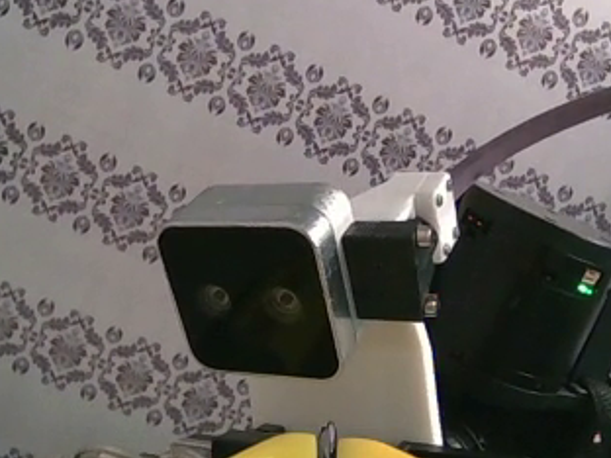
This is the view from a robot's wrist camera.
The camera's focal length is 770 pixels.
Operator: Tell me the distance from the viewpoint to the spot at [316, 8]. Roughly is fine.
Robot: 60 cm
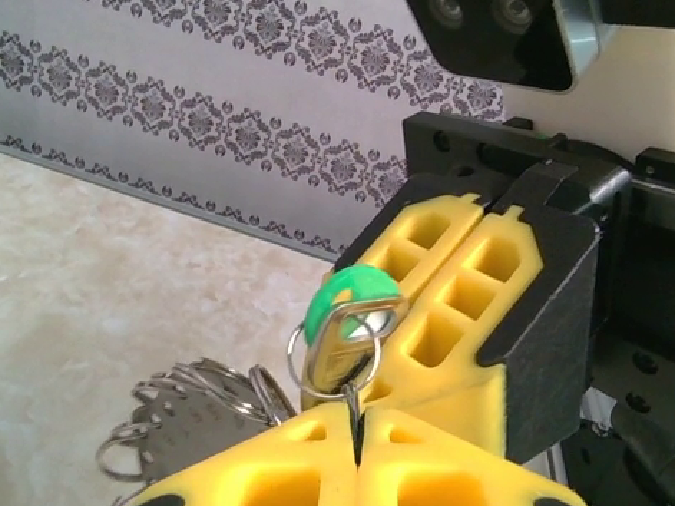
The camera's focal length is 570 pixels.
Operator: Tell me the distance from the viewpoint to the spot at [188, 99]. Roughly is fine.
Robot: 66 cm
